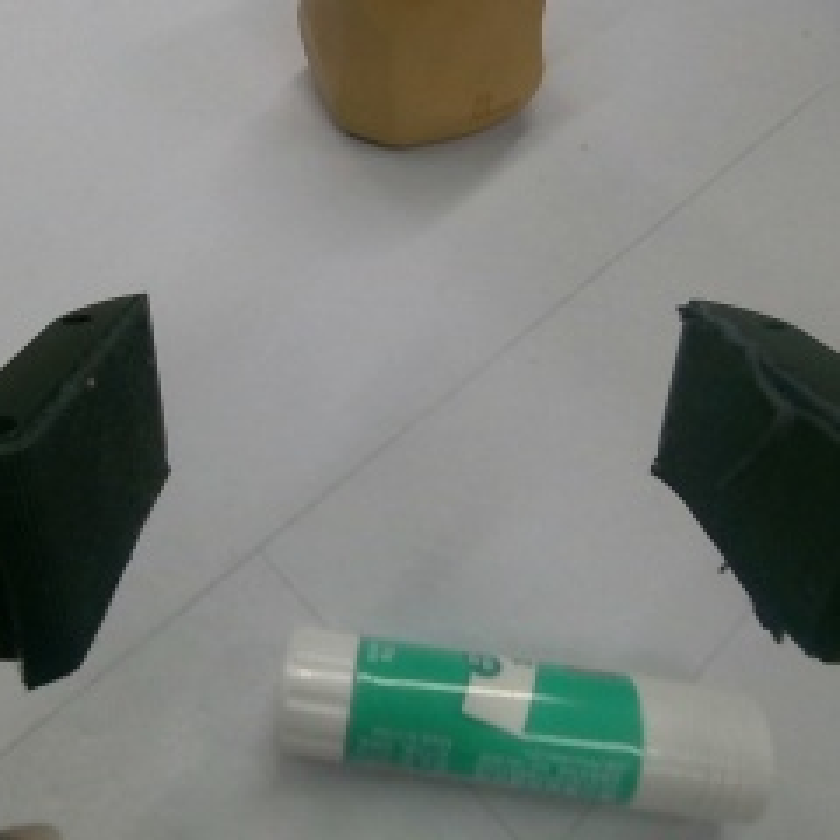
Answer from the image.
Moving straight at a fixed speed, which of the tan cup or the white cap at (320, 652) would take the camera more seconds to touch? The tan cup
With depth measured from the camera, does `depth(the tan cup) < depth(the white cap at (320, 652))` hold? No
